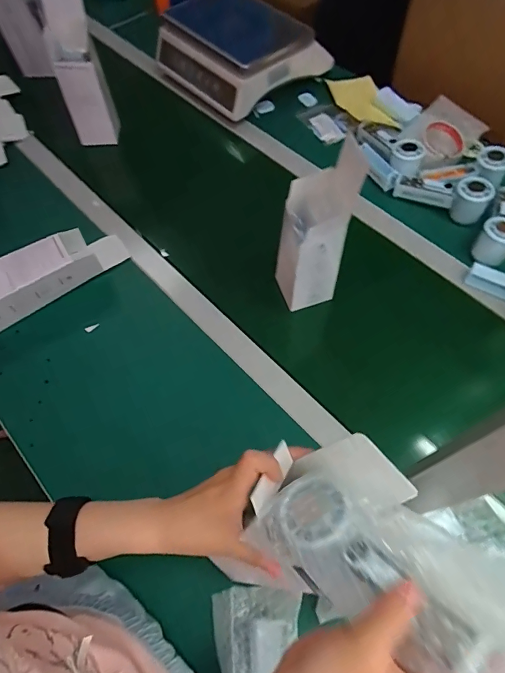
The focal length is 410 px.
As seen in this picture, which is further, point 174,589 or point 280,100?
point 280,100

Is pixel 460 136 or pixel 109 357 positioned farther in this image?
pixel 460 136

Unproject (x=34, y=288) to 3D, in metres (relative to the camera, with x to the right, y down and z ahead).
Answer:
(-0.317, -0.070, 0.602)

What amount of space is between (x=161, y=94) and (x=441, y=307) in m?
0.82

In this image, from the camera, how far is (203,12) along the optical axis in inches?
33.09

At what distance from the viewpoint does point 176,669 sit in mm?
386

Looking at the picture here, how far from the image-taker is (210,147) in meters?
1.22

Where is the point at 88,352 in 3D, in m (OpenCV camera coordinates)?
(-0.250, 0.024, 0.629)

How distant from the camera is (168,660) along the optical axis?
38.2 cm

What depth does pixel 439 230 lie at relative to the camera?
757mm

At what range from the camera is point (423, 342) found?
73.5cm

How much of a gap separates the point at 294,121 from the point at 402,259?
0.46 metres

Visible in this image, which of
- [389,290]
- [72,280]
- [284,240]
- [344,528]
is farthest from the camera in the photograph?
[389,290]

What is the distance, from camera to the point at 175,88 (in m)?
0.96

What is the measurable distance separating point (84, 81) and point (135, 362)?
0.52 m

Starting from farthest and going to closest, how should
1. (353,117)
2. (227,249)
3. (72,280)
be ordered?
(227,249) > (353,117) > (72,280)

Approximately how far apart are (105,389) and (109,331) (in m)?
0.09

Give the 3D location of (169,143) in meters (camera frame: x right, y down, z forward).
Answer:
(-0.235, -0.545, 1.164)

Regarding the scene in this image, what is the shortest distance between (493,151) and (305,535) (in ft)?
2.36

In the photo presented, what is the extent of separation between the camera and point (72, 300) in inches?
26.35

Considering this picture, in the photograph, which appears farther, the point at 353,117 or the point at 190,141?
the point at 190,141

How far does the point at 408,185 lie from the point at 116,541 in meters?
0.68

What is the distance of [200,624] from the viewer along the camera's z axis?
18.08 inches
